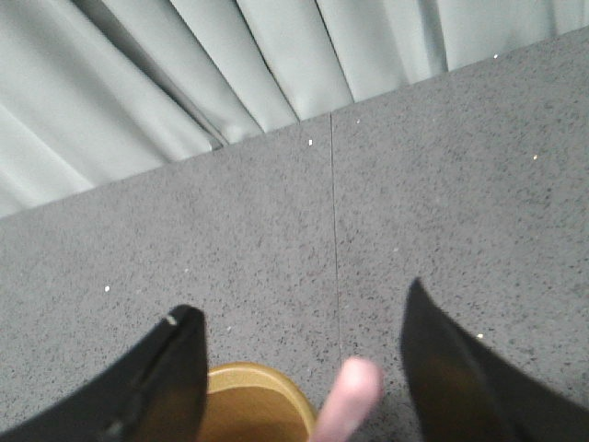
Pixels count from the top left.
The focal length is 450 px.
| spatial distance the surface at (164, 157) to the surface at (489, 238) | 0.430 m |
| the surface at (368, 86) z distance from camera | 0.523 m |
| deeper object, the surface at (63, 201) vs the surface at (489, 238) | The surface at (63, 201) |
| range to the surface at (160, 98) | 0.523 m |
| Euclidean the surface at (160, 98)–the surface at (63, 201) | 0.249 m |
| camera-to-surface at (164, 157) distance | 0.614 m |
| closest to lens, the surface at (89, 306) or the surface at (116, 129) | The surface at (89, 306) |
